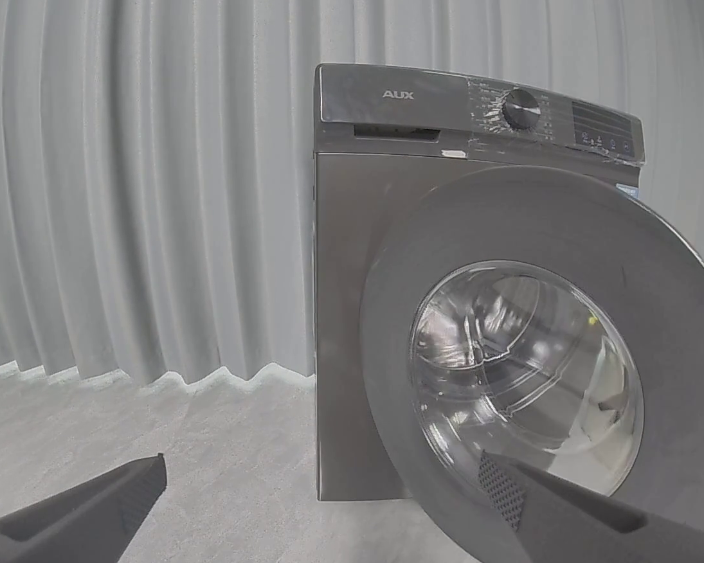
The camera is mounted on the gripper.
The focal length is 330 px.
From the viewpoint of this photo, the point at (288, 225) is 38.1 in away.
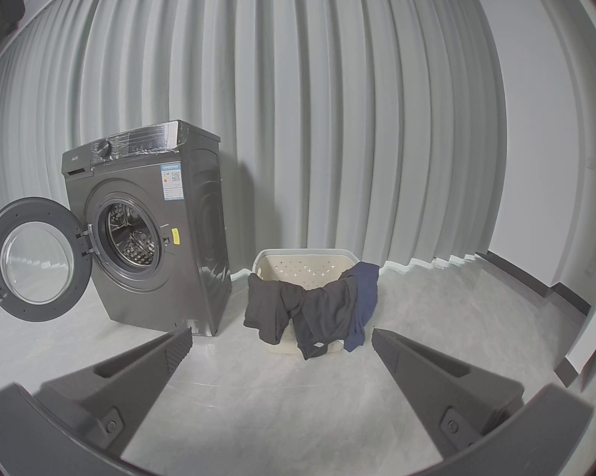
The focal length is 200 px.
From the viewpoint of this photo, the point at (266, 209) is 44.3 in away.
